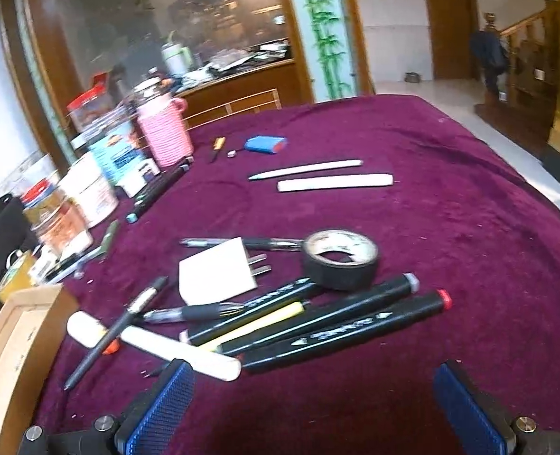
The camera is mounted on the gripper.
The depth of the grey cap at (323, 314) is 182 mm.
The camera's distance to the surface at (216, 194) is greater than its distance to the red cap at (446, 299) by 232 mm.
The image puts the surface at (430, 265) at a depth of 205 mm.
